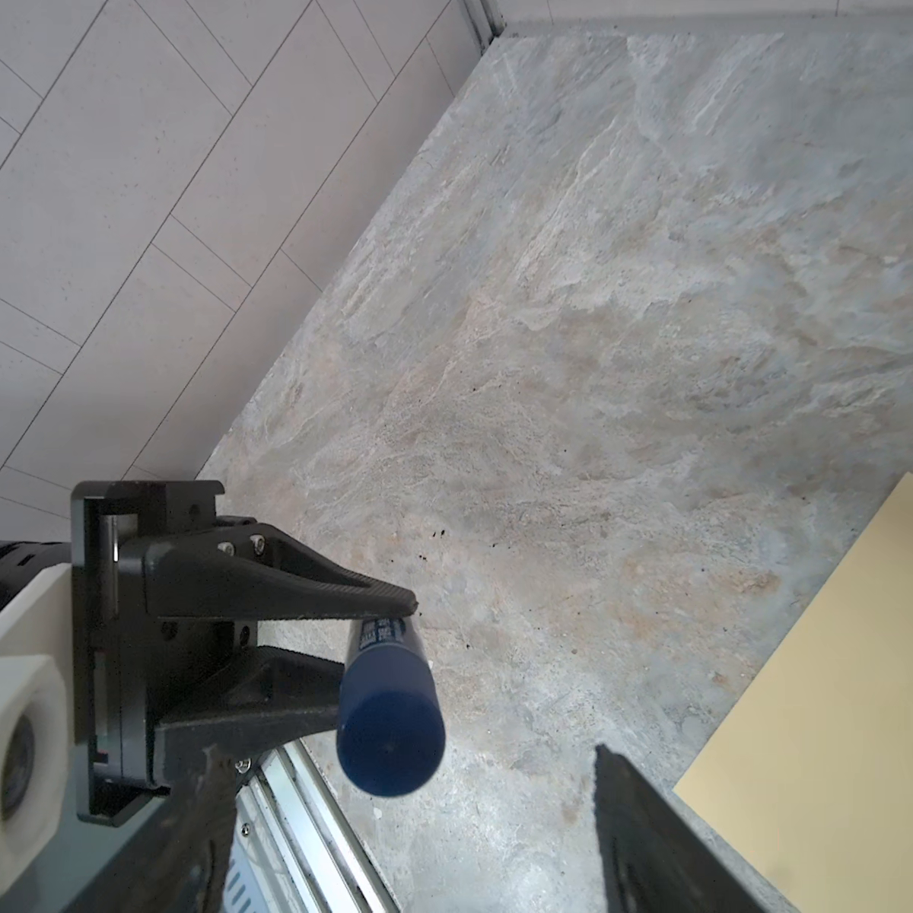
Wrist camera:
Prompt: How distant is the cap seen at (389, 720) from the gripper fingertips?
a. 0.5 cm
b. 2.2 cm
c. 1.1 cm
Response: b

